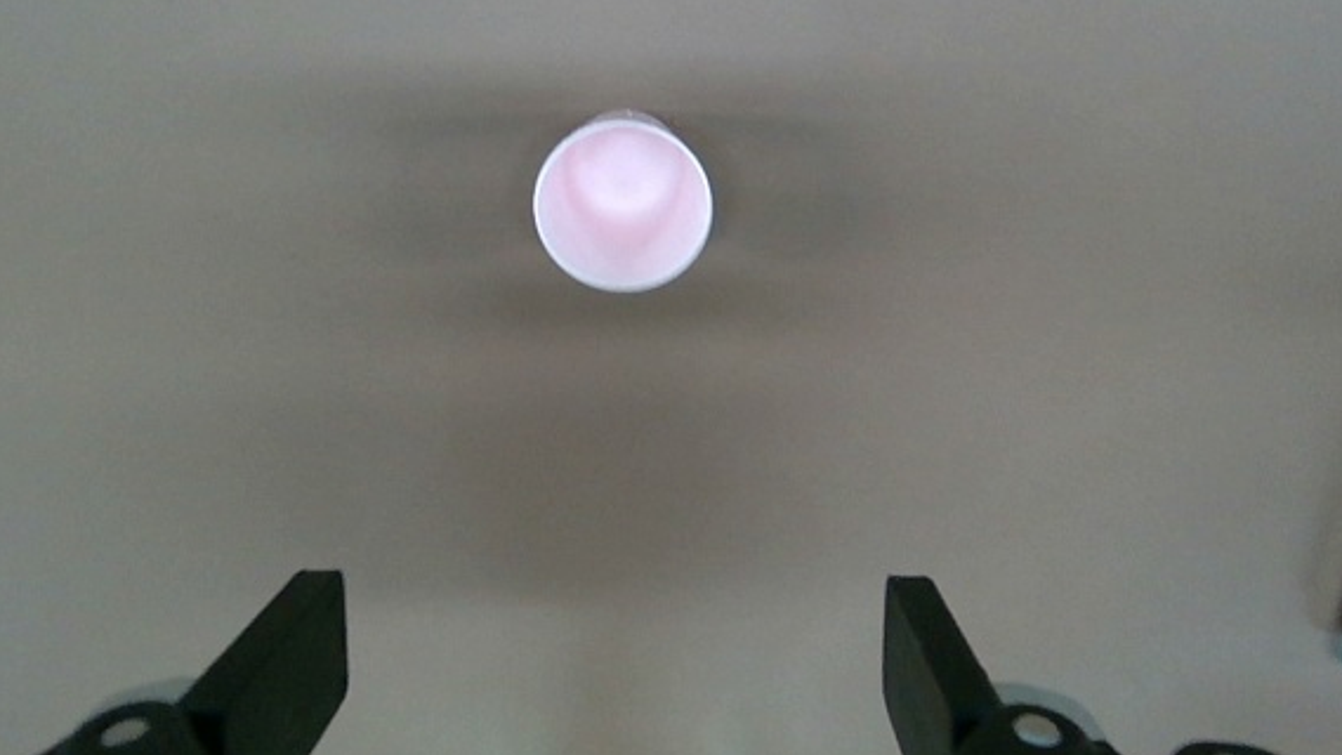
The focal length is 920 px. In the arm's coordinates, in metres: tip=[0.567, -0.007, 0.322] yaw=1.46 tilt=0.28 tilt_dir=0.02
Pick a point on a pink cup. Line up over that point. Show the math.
Pink cup: pixel (619, 192)
Where the gripper would land: (630, 163)
Gap right in the image: about -0.007 m
Gap up in the image: about -0.013 m
Image right, in the arm's axes = (cos(yaw), sin(yaw)) = (cos(1.46), sin(1.46)) = (0.111, 0.994)
Image up, in the arm's axes = (-sin(yaw), cos(yaw)) = (-0.994, 0.111)
Move = gap right * image right + gap up * image up = -0.007 * (0.111, 0.994) + (-0.013) * (-0.994, 0.111) = (0.012, -0.008) m
Target = tip + move = (0.567, -0.007) + (0.012, -0.008) = (0.579, -0.015) m
Length of the move = sqrt(0.012^2 + (-0.008)^2) = 0.014 m
Lined up to begin with (within 0.02 m)? 0.014 < 0.02, so yes
